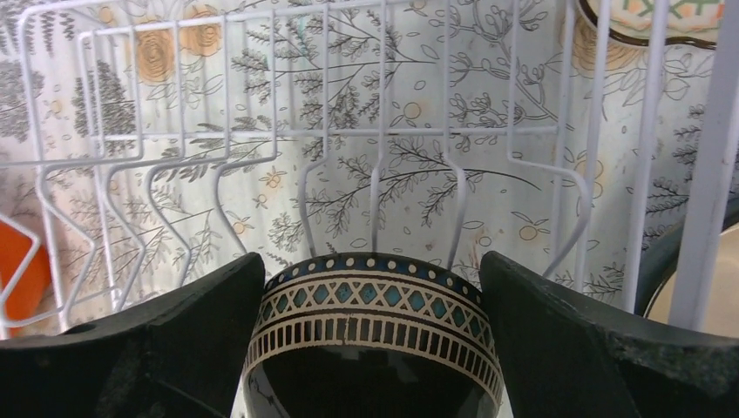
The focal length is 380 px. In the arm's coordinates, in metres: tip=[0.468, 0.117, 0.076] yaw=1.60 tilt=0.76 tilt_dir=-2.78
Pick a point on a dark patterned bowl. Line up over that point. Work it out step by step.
Dark patterned bowl: pixel (370, 347)
Going straight down, the gripper lands at: (371, 259)
Error right in the image ≈ 0.015 m
Error up in the image ≈ -0.012 m
Image right, in the arm's axes = (cos(yaw), sin(yaw)) = (cos(1.60), sin(1.60)) = (-0.029, 1.000)
Image up, in the arm's axes = (-sin(yaw), cos(yaw)) = (-1.000, -0.029)
Move = error right · image right + error up · image up = 0.015 · (-0.029, 1.000) + (-0.012) · (-1.000, -0.029) = (0.012, 0.015) m
New position = tip + move = (0.468, 0.117) + (0.012, 0.015) = (0.480, 0.132) m
Distance to move = √(0.012² + 0.015²) = 0.019 m
Lined up to begin with (within 0.02 m)? 0.019 < 0.02, so yes
